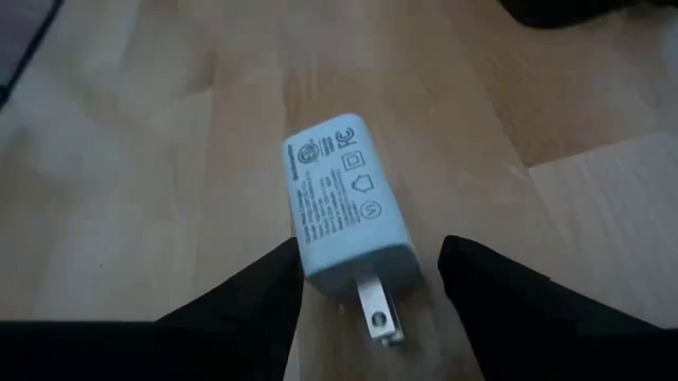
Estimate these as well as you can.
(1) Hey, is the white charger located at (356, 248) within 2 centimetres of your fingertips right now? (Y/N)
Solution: N
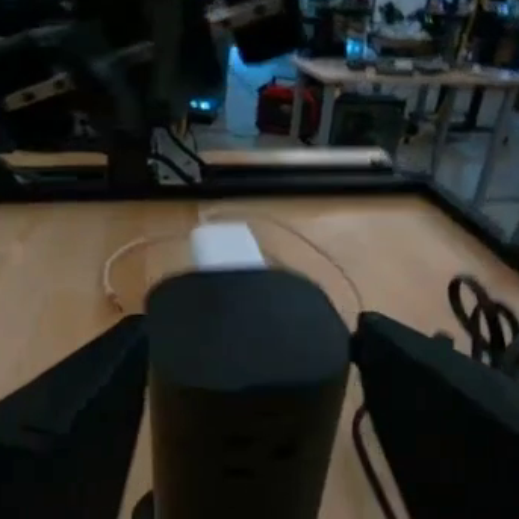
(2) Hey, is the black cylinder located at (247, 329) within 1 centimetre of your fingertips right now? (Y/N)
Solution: N
